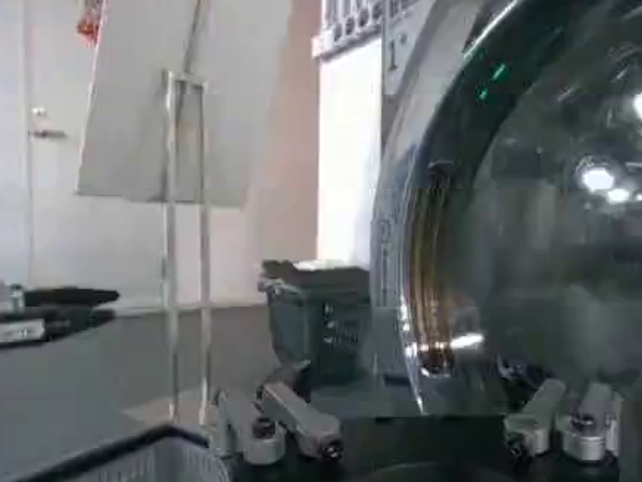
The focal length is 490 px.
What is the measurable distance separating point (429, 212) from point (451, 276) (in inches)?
3.11

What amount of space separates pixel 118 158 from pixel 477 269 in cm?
124.1

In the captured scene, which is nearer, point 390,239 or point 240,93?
point 390,239

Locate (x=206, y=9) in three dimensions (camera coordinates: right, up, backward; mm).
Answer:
(-342, 705, -1567)

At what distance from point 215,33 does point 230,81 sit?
0.152 m

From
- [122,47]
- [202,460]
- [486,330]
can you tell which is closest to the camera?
[486,330]

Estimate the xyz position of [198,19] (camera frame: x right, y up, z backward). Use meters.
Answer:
(-0.366, 0.669, -1.560)

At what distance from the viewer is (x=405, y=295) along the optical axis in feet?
1.752

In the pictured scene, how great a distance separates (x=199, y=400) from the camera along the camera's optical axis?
1708 millimetres

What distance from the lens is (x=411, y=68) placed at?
20.20 inches

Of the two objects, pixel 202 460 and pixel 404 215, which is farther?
pixel 202 460

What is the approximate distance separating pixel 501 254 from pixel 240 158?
138.0cm

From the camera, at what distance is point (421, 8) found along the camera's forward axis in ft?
1.633

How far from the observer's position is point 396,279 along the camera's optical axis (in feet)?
1.784

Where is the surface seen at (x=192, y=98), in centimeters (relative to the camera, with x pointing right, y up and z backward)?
(-39.7, 44.6, -161.1)

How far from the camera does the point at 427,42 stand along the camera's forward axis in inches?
19.24

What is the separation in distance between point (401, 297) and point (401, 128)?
7.24 inches

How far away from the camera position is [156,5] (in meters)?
1.460

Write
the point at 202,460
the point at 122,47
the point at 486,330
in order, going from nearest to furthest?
the point at 486,330 → the point at 202,460 → the point at 122,47

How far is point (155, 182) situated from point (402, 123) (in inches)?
47.66

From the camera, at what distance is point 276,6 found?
1.733 m

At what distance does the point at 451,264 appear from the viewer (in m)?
0.546

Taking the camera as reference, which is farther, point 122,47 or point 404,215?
point 122,47
